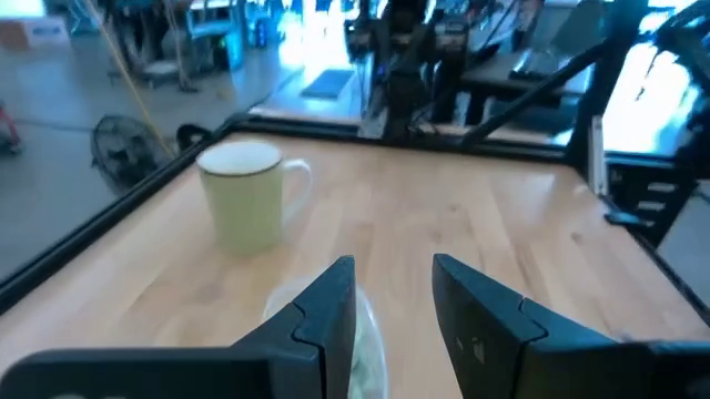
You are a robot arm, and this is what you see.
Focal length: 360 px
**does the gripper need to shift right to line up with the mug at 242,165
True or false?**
false

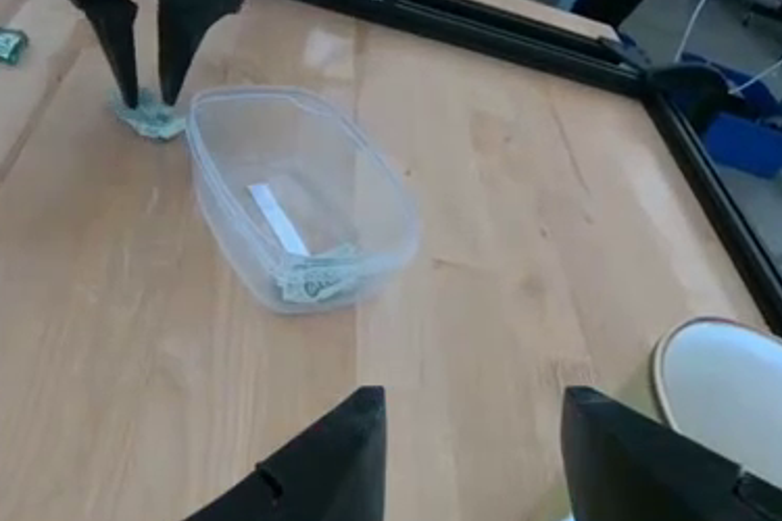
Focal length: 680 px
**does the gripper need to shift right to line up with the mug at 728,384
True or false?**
true

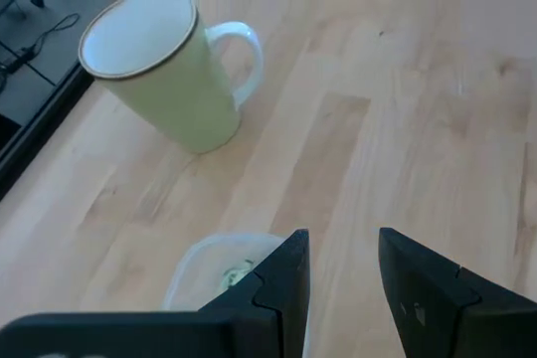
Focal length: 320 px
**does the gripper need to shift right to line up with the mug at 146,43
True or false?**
false

